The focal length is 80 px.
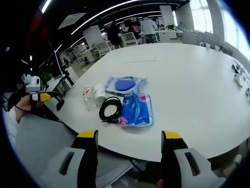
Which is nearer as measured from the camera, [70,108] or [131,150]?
[131,150]

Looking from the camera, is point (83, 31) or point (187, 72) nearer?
point (187, 72)

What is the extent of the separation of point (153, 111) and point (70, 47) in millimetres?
6423

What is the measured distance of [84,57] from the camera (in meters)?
3.807

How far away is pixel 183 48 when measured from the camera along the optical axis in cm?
60.8

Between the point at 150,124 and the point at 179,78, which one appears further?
the point at 179,78

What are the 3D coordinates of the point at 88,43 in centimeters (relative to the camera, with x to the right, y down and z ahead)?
(-275.1, -365.4, 438.3)

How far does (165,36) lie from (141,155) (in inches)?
129.64

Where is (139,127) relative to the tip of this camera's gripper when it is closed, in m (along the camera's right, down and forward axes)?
(0.025, 0.046, 0.117)

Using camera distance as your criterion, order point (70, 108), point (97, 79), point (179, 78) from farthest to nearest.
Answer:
1. point (97, 79)
2. point (70, 108)
3. point (179, 78)

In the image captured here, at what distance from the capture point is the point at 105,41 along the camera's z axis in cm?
229.6

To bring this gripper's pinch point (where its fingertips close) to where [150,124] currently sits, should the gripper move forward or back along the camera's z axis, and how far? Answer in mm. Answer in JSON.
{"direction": "forward", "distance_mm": 106}

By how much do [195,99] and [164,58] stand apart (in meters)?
0.393

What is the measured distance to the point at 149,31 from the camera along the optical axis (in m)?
2.002

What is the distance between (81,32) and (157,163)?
666.1cm

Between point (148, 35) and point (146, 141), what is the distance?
2.954m

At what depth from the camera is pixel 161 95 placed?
0.307 meters

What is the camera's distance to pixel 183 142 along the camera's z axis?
0.200 feet

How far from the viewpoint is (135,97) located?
290mm

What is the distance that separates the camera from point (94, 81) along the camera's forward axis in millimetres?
557

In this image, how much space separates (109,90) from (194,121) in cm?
38.7

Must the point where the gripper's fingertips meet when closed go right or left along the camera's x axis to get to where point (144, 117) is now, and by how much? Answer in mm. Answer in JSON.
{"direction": "right", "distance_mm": 36}

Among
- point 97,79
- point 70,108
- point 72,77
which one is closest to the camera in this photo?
point 70,108

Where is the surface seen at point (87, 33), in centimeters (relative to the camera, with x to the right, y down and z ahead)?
(-281.4, -423.6, 390.9)

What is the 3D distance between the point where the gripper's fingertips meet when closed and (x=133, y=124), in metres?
0.099

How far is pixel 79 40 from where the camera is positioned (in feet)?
13.196

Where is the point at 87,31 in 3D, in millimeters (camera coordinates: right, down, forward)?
(-2802, -4379, 3791)
